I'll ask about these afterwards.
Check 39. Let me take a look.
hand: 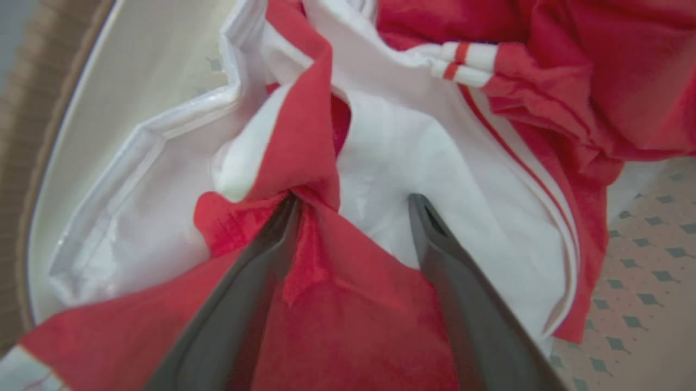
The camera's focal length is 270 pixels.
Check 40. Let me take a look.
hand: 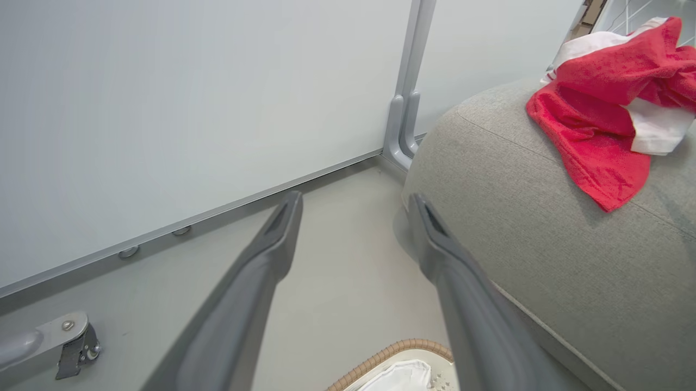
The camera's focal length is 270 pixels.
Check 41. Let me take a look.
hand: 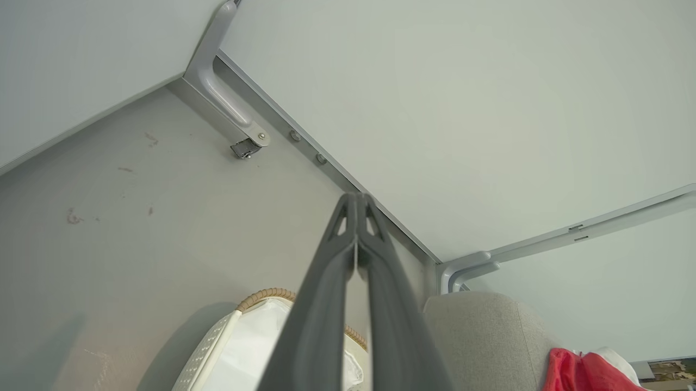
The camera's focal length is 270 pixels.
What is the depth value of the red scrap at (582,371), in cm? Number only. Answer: 44.9
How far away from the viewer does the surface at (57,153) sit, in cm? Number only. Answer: 37.4
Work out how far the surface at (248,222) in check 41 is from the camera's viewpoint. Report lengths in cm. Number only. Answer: 55.1
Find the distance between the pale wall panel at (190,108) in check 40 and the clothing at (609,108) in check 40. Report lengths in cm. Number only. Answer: 58.0
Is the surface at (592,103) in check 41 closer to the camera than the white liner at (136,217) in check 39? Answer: No.
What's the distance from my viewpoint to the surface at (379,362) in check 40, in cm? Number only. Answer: 30.1
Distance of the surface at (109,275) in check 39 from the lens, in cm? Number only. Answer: 8.2
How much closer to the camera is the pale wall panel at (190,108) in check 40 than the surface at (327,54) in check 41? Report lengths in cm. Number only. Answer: 13.8
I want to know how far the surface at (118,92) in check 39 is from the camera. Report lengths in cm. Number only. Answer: 7.6
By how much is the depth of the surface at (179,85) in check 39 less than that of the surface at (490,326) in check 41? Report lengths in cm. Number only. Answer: 43.9
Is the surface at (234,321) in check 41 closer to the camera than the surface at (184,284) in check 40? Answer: Yes.
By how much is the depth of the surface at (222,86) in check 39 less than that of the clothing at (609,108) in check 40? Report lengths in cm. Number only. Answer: 21.3
